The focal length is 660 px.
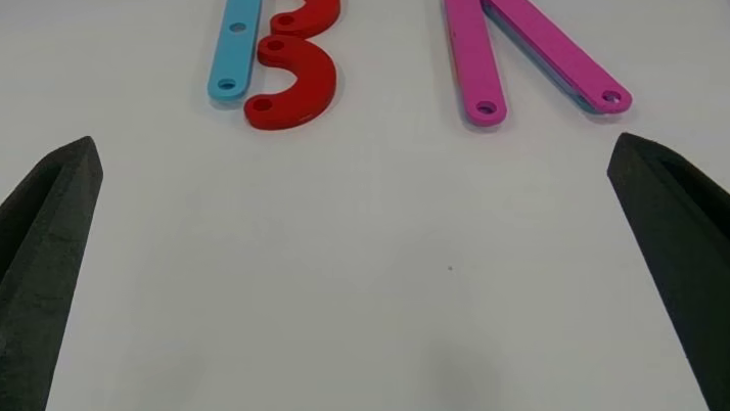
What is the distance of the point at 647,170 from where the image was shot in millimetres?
111

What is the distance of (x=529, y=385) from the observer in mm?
236

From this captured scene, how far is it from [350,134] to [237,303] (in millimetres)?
102

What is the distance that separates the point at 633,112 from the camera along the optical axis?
32.5cm

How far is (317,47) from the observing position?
34.7 cm

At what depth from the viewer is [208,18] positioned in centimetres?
37.4

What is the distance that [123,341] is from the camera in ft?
0.794

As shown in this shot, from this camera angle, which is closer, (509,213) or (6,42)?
(509,213)

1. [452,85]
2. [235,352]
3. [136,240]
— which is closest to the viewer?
[235,352]

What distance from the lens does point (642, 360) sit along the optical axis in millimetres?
243

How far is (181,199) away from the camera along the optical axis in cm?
28.7

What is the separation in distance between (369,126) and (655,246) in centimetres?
21.7

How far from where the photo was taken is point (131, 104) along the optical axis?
1.071ft

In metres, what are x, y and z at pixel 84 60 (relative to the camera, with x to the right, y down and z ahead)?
(-0.156, -0.080, 0.350)

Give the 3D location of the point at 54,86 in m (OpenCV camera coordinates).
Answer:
(-0.165, -0.063, 0.336)

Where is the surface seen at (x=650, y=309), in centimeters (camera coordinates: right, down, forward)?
(10.6, 3.8, 25.6)

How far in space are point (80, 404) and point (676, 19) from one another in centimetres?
35.3

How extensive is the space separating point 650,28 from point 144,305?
0.300 meters

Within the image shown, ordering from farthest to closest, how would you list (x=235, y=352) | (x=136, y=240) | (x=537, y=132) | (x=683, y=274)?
(x=537, y=132) → (x=136, y=240) → (x=235, y=352) → (x=683, y=274)

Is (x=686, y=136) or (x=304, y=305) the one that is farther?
(x=686, y=136)

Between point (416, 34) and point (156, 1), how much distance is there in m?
0.159

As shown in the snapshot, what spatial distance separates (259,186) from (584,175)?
144 millimetres

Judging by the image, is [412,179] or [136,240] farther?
[412,179]
